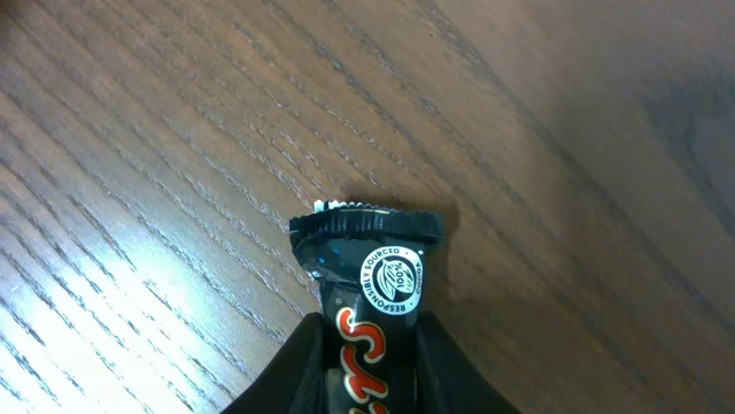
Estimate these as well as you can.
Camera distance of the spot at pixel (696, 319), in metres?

Close to 0.104 metres.

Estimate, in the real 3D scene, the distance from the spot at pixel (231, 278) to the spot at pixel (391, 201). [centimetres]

Somewhere around 4.8 centimetres.

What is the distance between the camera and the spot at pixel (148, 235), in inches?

The depth is 4.0 inches.

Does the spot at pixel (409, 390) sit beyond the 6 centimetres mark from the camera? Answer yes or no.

Yes.

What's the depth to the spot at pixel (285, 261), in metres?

Close to 0.102 metres.

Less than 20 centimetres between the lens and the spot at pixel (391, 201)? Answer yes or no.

Yes.

